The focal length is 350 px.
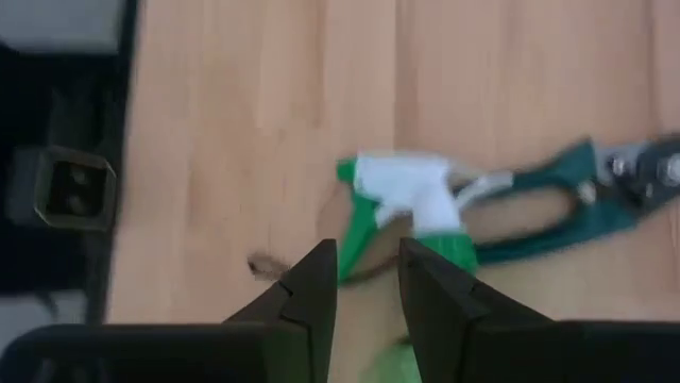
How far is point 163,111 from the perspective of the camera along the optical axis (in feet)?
0.81

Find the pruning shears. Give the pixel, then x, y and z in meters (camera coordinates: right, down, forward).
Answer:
(579, 204), at (0.124, 0.006, 0.175)

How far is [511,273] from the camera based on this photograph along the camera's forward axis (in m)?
0.18

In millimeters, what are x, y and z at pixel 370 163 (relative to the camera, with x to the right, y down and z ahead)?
(18, -16, 188)

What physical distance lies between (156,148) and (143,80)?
56mm

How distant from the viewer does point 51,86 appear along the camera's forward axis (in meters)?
0.27

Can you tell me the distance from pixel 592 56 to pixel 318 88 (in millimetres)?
158

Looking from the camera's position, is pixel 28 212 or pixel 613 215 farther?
pixel 28 212

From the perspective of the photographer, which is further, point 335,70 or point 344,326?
point 335,70

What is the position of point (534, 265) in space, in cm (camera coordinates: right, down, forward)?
(10.5, 3.8, 18.2)

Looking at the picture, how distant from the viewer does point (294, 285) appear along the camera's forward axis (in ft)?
0.23

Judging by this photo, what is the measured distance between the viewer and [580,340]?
0.04 metres

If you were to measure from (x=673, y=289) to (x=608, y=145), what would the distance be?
0.08 m

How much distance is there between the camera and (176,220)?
0.761 feet

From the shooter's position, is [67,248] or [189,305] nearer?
[189,305]

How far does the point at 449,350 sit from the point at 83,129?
0.30m

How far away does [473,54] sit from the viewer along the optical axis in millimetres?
203

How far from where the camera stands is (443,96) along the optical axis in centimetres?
20.4
